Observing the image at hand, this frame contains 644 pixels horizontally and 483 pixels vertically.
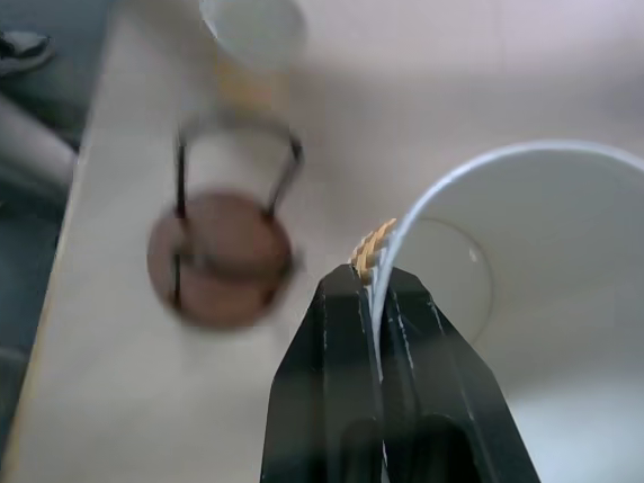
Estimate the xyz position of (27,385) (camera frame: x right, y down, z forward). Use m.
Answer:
(-0.184, 0.090, 0.274)

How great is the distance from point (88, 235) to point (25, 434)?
0.129 meters

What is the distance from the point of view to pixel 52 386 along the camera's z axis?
27.7 centimetres

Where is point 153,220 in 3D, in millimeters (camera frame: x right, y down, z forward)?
(-123, -16, 325)

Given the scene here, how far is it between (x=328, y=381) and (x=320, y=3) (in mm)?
464

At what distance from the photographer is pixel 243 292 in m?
0.329

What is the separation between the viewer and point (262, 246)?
343 millimetres

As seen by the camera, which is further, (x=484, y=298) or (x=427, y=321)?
(x=484, y=298)

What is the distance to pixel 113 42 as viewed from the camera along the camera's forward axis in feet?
1.192

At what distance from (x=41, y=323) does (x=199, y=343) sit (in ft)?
0.334

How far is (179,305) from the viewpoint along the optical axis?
31.2 cm

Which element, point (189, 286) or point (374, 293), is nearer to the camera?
point (374, 293)

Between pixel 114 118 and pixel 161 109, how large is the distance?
3.6 centimetres

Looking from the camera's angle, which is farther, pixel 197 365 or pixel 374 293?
pixel 197 365

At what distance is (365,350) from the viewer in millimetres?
64

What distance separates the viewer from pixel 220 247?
0.332 m

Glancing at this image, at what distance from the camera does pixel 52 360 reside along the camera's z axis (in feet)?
0.922
